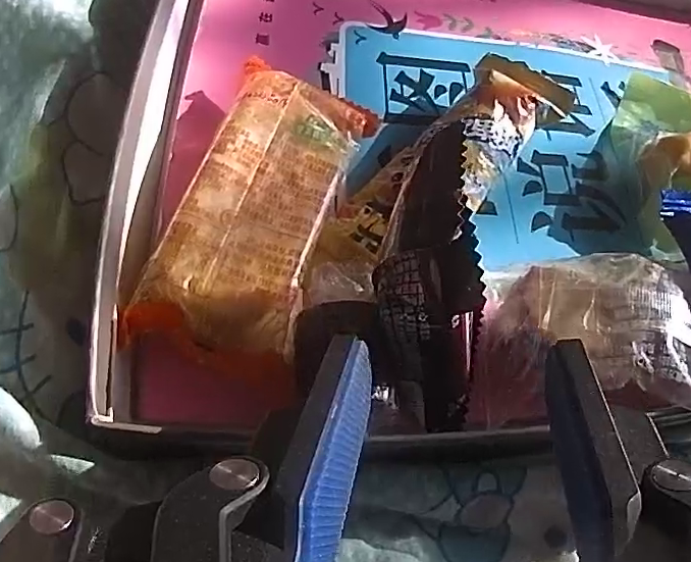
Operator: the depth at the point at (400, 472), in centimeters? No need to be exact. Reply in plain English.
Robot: It's about 15 cm away.
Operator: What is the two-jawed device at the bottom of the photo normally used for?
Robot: Grasping and picking up objects.
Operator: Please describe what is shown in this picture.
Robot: A two-jawed gripper is positioned over the edge of a shallow box with a pink and blue printed interior that holds several individually wrapped packets, all resting on a patterned fabric.
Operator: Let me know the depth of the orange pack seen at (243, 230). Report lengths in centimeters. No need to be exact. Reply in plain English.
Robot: Around 16 cm.
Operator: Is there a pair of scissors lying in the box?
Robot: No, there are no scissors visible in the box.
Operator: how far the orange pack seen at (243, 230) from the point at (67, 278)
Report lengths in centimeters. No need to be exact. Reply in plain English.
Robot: About 6 cm, straight-line.
